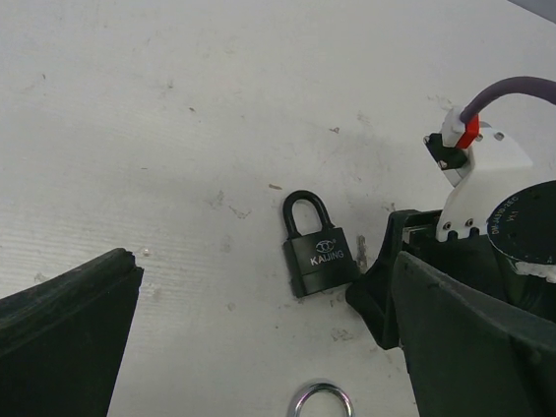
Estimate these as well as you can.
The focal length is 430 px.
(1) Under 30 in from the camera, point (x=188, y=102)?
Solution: Yes.
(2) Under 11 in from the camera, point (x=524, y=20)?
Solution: No.
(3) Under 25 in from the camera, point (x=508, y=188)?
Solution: Yes.
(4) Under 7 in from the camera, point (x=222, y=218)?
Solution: No.
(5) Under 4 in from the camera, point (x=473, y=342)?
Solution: Yes.
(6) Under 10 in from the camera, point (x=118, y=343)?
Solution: Yes.
